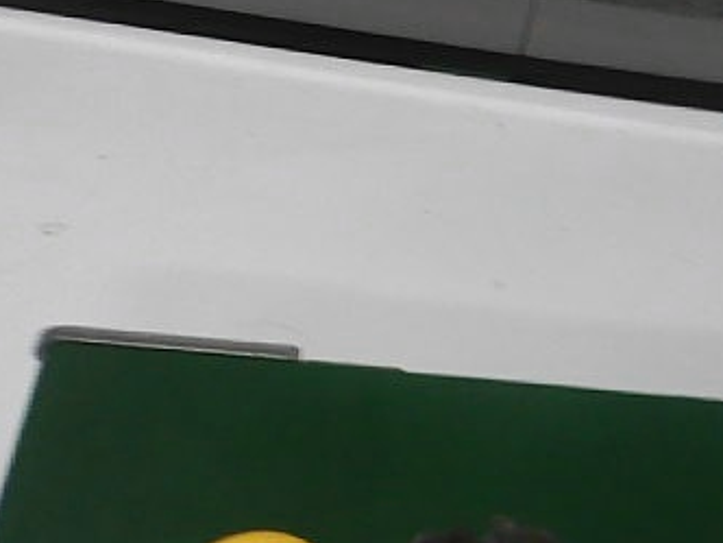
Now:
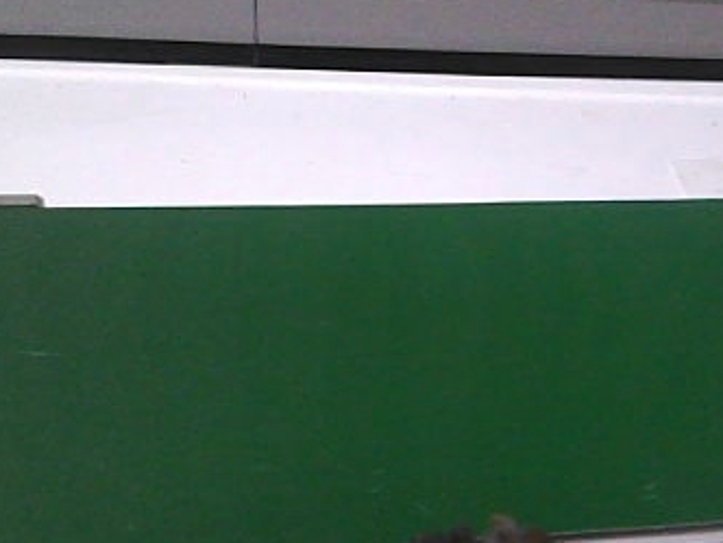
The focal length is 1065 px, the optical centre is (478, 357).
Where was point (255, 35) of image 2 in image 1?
[523, 47]
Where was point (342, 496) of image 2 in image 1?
out of view
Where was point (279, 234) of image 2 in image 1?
[550, 433]
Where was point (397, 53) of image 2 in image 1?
[676, 84]
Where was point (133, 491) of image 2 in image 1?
out of view
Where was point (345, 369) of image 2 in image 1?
out of view
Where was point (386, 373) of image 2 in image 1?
out of view
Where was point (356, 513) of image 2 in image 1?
out of view
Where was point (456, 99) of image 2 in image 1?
out of view
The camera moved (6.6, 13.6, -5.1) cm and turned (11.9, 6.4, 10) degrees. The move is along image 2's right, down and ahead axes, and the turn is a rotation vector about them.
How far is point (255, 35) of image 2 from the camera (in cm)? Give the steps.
Same point in image 1: (523, 47)
Lens distortion: small
With the camera's turn undone = (523, 47) rotated by (-11.9, -6.4, -10) degrees = (371, 282)
Shift in y = 282 - 35 = 247 px
Pixels from centre = 282 - 357 = -75 px
Depth = (focal length * move down - pixels from centre * move ahead) / shift = (1065 * 13.6 - (-75) * (-5.1)) / 247 = (14484 - 382.5) / 247 = 14101.5 / 247 = 57.1 cm
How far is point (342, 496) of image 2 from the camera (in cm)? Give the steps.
Same point in image 1: out of view, so can't triangulate
Depth by eye: about 30.3 cm
